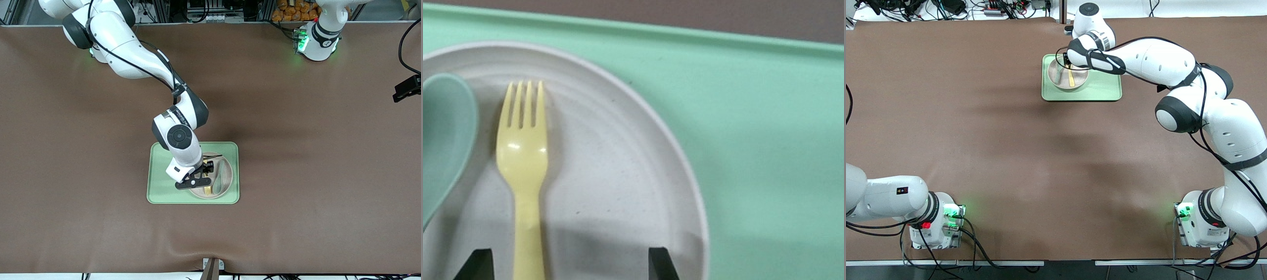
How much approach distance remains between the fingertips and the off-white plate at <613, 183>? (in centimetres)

~3.8 centimeters

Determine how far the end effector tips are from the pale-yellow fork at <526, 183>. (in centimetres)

~4.8 centimeters

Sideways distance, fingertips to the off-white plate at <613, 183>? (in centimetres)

Right: 2.0 centimeters

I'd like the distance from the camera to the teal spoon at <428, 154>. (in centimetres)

~18.9 centimeters

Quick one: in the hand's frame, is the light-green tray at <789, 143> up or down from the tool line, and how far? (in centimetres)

Up: 4.6 centimeters

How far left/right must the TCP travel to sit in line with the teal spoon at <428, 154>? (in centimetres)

Left: 7.3 centimeters

